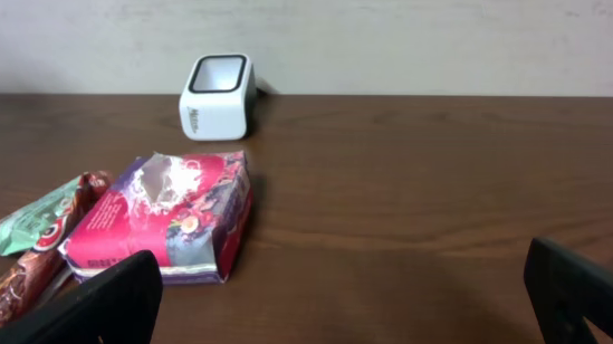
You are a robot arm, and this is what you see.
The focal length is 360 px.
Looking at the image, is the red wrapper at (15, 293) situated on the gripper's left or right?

left

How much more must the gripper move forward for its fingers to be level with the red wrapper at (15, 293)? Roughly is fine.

roughly 12 centimeters

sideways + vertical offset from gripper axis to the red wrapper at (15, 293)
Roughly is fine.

24 centimeters left, then 14 centimeters down

